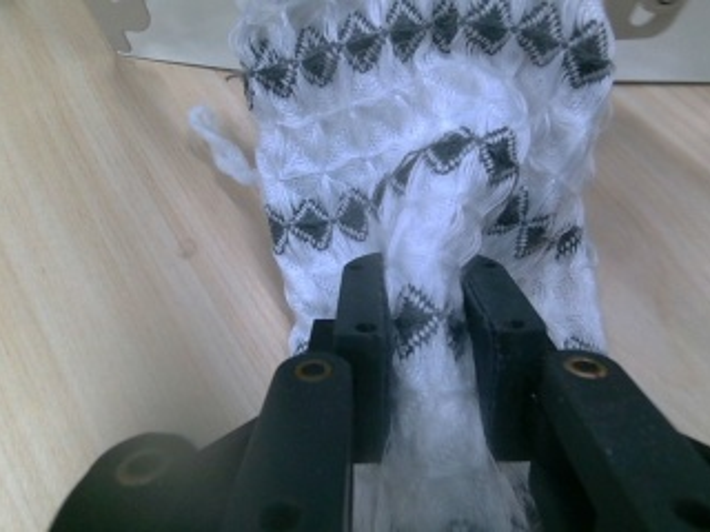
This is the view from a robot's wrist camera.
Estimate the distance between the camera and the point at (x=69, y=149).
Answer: It's about 0.158 m away.
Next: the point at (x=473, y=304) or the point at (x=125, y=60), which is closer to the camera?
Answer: The point at (x=473, y=304), it seems.
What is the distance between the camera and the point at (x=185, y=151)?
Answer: Its depth is about 0.155 m.
